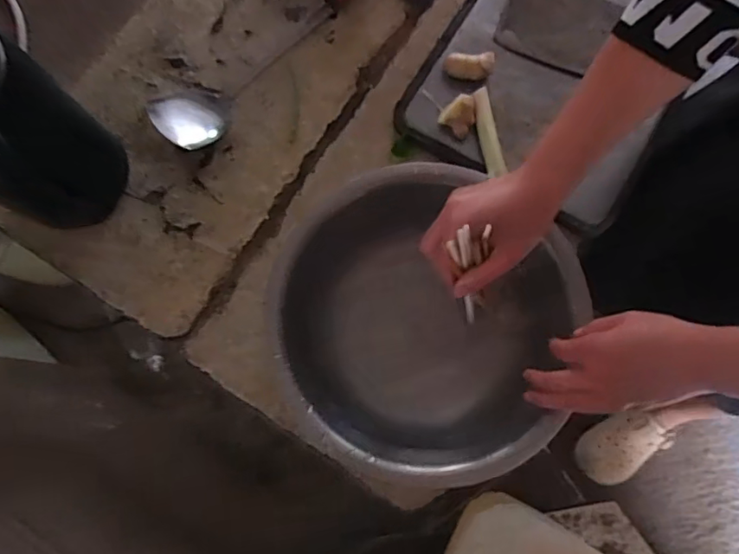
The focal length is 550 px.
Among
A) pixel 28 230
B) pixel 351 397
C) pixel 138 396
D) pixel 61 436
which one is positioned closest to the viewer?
pixel 351 397

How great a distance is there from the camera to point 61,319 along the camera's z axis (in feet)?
3.749

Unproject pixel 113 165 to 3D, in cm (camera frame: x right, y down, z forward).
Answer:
(-30.9, -13.4, 66.5)

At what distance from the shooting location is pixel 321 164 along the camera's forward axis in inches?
27.77

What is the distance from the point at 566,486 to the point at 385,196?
0.815 m

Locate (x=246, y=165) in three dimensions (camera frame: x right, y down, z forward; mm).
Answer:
(-158, -143, 707)

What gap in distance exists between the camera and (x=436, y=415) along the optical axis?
59.7cm

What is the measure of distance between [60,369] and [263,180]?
656mm

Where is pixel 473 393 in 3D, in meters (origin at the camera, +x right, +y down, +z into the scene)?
(0.116, 0.129, 0.609)

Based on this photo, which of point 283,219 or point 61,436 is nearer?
point 283,219

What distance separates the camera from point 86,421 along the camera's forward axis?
103.0 centimetres

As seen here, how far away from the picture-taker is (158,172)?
716 mm

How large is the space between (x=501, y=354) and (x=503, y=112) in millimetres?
309

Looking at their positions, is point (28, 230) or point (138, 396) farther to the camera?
point (138, 396)

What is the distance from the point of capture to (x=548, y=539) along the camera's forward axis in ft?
2.511

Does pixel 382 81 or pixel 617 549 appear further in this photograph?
pixel 617 549

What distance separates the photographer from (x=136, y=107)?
742 millimetres

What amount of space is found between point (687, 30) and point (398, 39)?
0.451 meters

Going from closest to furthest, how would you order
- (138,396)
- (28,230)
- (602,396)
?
(602,396)
(28,230)
(138,396)

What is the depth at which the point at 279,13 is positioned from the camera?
0.771m

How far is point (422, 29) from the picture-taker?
0.760 metres

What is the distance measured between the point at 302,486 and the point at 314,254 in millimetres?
695

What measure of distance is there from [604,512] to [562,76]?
2.752ft
